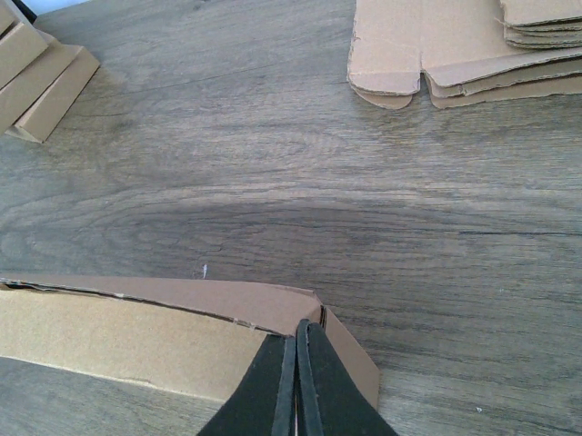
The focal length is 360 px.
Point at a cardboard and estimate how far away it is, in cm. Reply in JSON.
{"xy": [43, 115], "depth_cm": 44.0}
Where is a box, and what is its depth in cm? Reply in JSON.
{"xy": [183, 336], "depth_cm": 11.5}
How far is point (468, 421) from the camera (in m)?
0.187
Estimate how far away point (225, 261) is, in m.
0.281
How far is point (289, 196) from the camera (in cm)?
28.6
